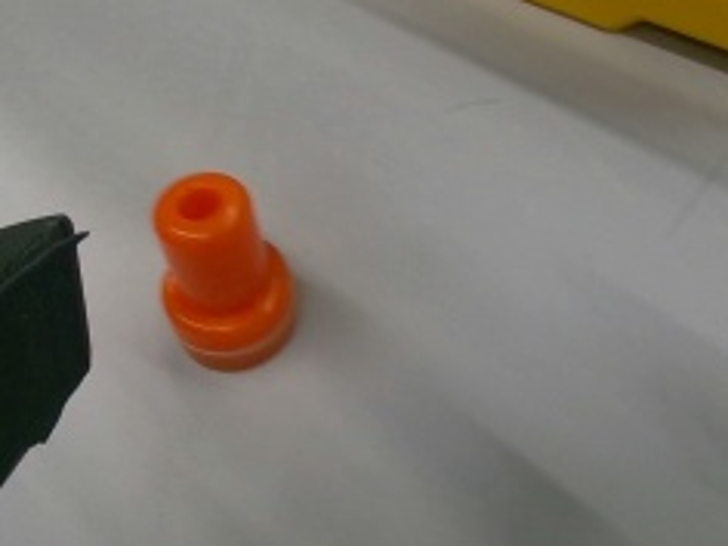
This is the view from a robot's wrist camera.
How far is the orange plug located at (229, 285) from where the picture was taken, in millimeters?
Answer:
123
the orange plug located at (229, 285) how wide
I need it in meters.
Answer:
0.023
